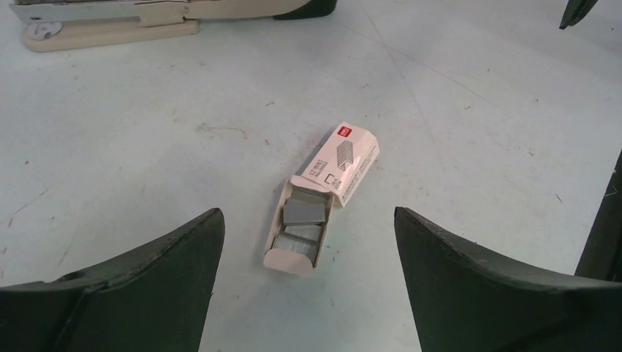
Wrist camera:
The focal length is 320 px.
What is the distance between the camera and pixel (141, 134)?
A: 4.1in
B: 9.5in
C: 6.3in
B: 9.5in
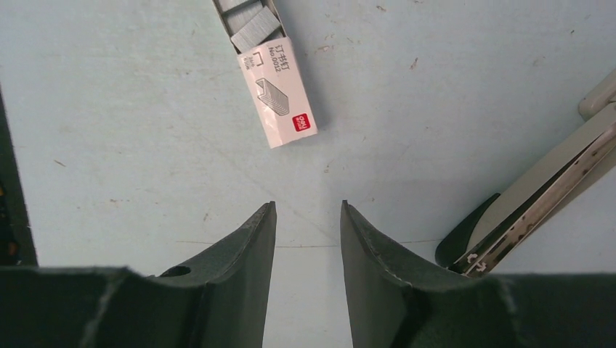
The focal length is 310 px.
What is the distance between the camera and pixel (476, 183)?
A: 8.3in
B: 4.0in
A: 8.3in
